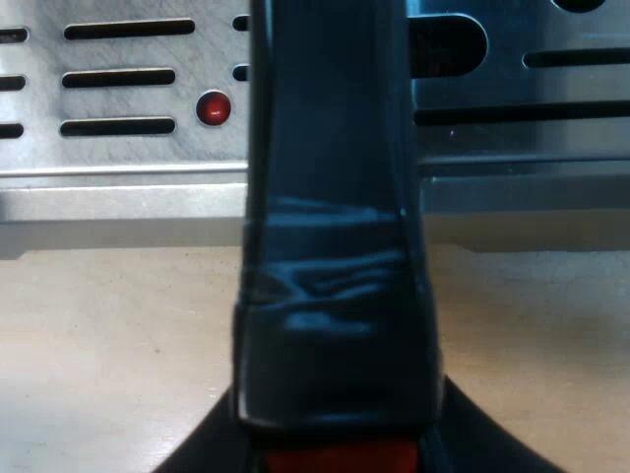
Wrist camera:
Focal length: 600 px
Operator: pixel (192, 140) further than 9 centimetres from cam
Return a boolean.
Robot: true
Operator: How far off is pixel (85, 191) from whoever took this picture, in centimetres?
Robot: 18.9 centimetres
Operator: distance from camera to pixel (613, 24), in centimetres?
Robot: 17.7 centimetres
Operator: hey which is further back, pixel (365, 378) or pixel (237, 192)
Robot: pixel (237, 192)
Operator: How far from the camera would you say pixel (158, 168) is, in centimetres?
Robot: 18.7 centimetres
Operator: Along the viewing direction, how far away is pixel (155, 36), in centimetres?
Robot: 19.0 centimetres
